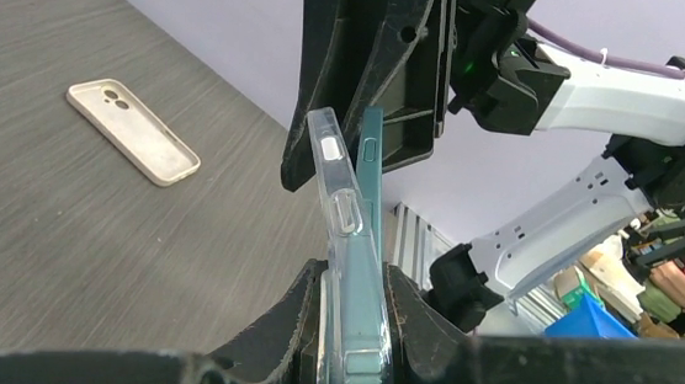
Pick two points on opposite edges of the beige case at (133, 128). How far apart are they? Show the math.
Real span ~ 15.8 cm
Edges: (86, 82), (184, 178)
Apparent span = sqrt((184 - 86)**2 + (178 - 82)**2) = 137 px
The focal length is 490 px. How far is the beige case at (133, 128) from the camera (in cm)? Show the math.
Depth = focal length * real span / apparent span = 490 * 15.8 / 137 = 56.5 cm
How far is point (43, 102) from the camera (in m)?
0.498
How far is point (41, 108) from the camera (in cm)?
49.1
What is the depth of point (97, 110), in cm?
54.0
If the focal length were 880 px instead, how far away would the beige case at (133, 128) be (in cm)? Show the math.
Depth = focal length * real span / apparent span = 880 * 15.8 / 137 = 101.5 cm
